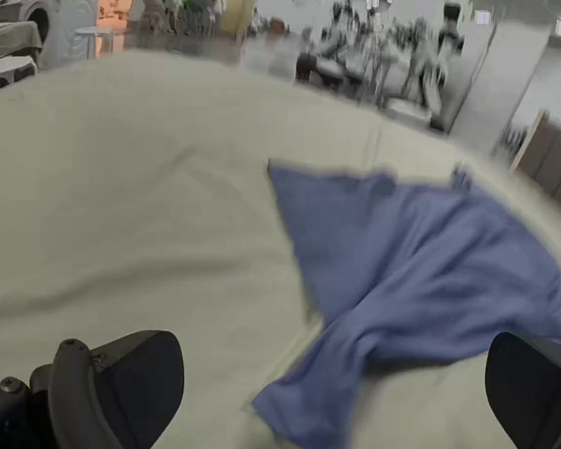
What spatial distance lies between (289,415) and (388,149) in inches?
23.65

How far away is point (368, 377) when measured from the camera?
0.177 meters

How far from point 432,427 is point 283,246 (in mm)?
201

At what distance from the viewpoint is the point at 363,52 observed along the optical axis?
13.664 feet

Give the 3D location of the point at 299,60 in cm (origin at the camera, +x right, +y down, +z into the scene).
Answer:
(18.6, -231.0, 345.6)

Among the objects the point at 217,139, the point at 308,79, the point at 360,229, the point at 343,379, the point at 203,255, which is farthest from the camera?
the point at 308,79

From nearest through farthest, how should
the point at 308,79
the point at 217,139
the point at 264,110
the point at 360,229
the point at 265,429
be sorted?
the point at 265,429 → the point at 360,229 → the point at 217,139 → the point at 264,110 → the point at 308,79

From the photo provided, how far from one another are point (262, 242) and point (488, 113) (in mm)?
3398

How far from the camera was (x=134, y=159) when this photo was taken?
1.010 ft

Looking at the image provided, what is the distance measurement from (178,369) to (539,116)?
1683 mm

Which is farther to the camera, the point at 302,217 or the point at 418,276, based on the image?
the point at 302,217

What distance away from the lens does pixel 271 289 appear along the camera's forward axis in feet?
0.726

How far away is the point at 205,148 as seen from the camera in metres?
0.370

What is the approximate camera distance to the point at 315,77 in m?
3.521

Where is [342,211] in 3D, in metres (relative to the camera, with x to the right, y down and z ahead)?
(0.072, -0.015, 0.317)

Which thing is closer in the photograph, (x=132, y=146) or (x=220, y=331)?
(x=220, y=331)

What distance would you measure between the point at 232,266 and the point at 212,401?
0.111 metres

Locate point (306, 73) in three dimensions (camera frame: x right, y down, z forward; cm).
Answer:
(29.8, -212.5, 352.6)

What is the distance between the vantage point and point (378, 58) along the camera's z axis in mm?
3568

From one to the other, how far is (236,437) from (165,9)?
6.982 metres

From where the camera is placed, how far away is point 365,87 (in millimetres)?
4520

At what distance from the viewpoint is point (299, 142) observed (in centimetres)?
47.5

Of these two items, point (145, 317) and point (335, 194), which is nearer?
point (145, 317)
